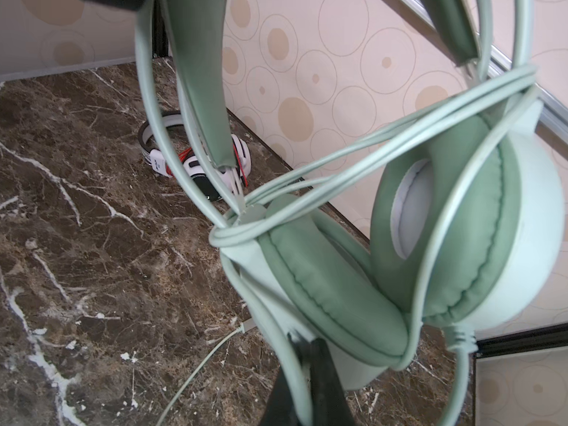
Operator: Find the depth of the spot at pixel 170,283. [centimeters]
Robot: It's roughly 42.2 cm from the lens.
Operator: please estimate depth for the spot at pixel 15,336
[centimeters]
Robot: About 33.0 cm from the camera.
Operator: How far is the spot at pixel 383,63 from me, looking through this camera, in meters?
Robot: Approximately 0.457 m.
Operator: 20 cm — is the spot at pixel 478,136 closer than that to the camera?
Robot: yes
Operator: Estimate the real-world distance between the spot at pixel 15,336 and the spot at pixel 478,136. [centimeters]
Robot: Just about 49.2 cm.
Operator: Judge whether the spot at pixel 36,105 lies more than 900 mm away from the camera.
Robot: no
